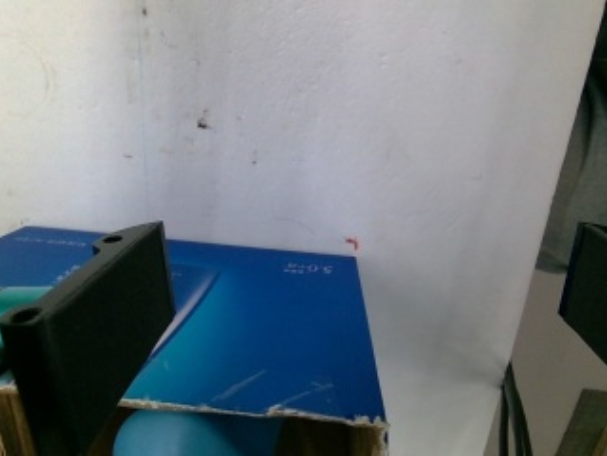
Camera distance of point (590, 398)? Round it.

110 cm

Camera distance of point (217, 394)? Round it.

17 cm

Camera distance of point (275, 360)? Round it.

19 cm

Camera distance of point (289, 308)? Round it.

24 cm

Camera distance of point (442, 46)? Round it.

27 cm

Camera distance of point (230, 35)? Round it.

27 cm

